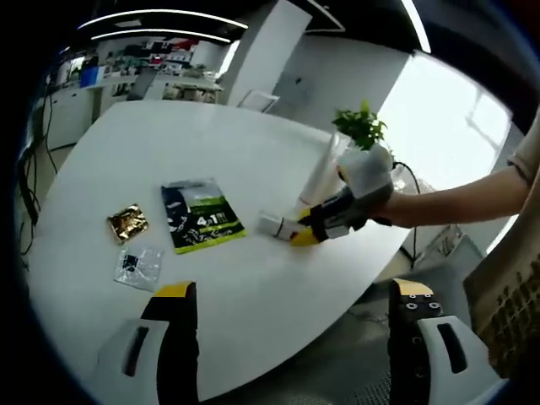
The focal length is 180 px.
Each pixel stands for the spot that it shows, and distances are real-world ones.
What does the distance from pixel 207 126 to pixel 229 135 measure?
9.9 cm

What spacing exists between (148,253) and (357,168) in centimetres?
29.8

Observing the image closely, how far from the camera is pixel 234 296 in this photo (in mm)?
194

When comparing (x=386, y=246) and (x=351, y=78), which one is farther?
(x=351, y=78)

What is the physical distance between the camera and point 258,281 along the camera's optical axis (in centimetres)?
22.6

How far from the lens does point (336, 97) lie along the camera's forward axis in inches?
94.62

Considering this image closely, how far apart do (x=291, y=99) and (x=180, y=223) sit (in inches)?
135.40

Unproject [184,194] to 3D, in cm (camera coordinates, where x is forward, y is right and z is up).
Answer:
(28.0, -18.4, 2.2)

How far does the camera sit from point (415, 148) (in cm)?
179.8

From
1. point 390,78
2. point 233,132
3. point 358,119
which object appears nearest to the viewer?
point 233,132

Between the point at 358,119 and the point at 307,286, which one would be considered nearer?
the point at 307,286

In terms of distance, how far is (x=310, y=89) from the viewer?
2659 millimetres

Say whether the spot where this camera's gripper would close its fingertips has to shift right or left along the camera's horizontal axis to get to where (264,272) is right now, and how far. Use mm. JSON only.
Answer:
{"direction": "left", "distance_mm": 30}

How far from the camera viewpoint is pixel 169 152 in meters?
0.356

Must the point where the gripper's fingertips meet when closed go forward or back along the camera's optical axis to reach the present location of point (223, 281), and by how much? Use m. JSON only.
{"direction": "forward", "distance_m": 0.079}

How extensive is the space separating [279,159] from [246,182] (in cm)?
21.5

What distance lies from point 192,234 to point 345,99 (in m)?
2.892

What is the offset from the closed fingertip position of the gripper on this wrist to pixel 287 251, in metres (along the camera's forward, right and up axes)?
(0.166, 0.002, -0.022)

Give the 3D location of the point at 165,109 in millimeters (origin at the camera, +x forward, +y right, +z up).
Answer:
(577, -554, 445)

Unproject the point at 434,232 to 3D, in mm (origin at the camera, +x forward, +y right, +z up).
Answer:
(1693, 1873, -324)

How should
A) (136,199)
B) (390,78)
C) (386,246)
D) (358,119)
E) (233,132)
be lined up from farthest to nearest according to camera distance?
(390,78) → (358,119) → (233,132) → (386,246) → (136,199)

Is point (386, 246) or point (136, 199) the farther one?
point (386, 246)

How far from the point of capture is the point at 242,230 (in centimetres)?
28.2

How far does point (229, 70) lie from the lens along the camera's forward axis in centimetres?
213.3

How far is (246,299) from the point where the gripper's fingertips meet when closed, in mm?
110

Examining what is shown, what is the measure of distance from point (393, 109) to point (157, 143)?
264.1cm

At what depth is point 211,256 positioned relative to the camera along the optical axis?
0.734 feet
